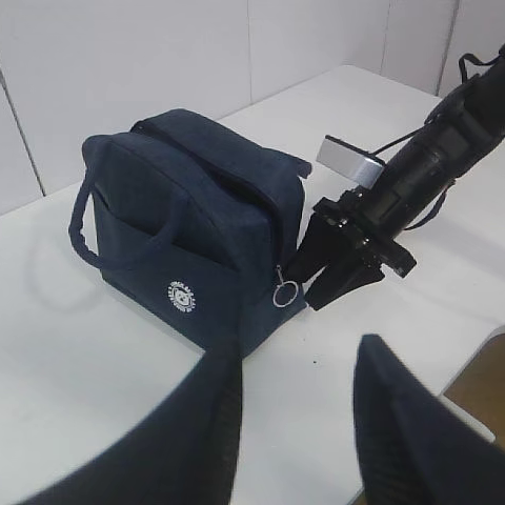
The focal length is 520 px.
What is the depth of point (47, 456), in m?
0.452
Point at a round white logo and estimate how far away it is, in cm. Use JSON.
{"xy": [181, 297], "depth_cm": 49.6}
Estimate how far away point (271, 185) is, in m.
0.451
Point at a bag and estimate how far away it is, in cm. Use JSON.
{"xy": [198, 205], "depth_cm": 42.9}
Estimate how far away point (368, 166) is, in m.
0.456
